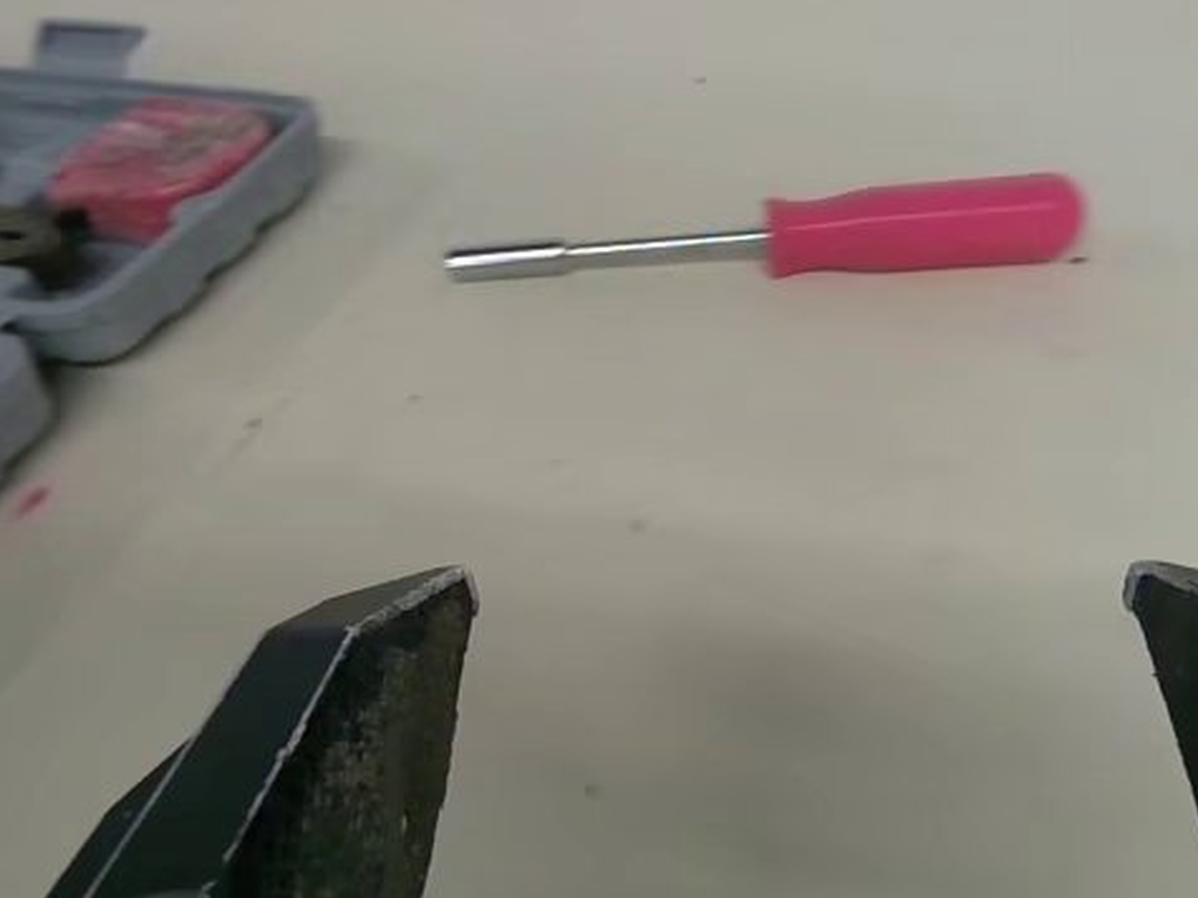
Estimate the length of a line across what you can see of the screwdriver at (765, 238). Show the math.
Physical size ≈ 16.8 cm
Endpoints: (447, 262), (1083, 215)
Size in pixels = sqrt((1083 - 447)^2 + (262 - 215)^2) = 638 px
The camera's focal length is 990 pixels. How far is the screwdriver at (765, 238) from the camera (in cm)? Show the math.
Depth = focal length * physical size / size in pixels = 990 * 16.8 / 638 = 26.1 cm
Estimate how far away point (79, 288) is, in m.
0.264
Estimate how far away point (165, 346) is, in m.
0.256
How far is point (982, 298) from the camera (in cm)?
25.7
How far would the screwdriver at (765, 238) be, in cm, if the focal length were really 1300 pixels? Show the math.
Depth = focal length * physical size / size in pixels = 1300 * 16.8 / 638 = 34.2 cm
